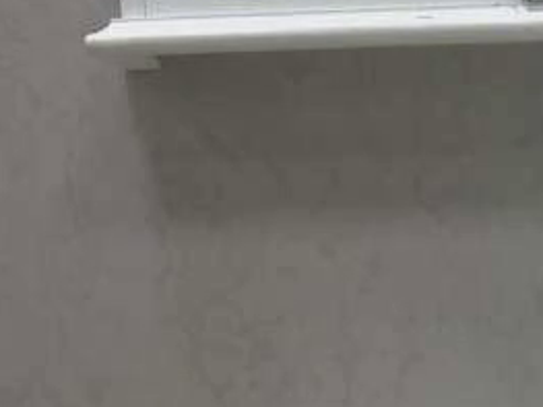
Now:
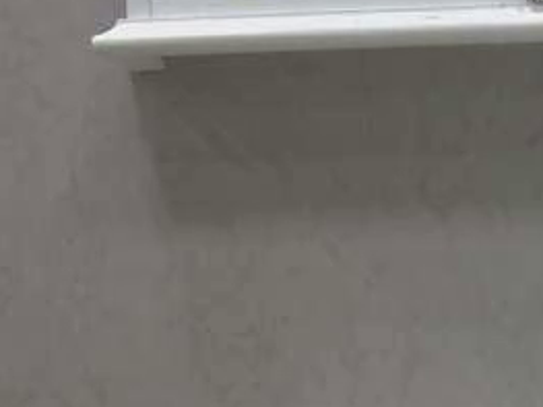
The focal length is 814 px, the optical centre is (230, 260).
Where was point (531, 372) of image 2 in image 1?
[526, 372]
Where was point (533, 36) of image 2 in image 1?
[528, 35]
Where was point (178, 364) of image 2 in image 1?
[173, 364]
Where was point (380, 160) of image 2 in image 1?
[375, 159]
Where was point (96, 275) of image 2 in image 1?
[90, 275]
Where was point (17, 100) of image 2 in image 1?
[12, 99]
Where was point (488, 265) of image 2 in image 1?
[483, 264]
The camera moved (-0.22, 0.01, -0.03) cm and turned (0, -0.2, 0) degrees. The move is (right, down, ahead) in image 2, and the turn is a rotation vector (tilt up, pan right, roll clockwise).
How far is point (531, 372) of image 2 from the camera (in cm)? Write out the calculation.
Match in image 1: (526, 372)
Lens distortion: small
Without the rotation = (526, 372) rotated by (0, 0.2, 0) degrees = (529, 372)
Parallax in x = 529 − 531 = -2 px, too small to triangulate
Depth ≈ 65.9 cm
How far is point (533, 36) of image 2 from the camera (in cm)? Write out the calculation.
Match in image 1: (528, 35)
Lens distortion: small
Without the rotation = (528, 35) rotated by (0, 0.2, 0) degrees = (531, 35)
Parallax in x = 531 − 533 = -2 px, too small to triangulate
Depth ≈ 52.7 cm
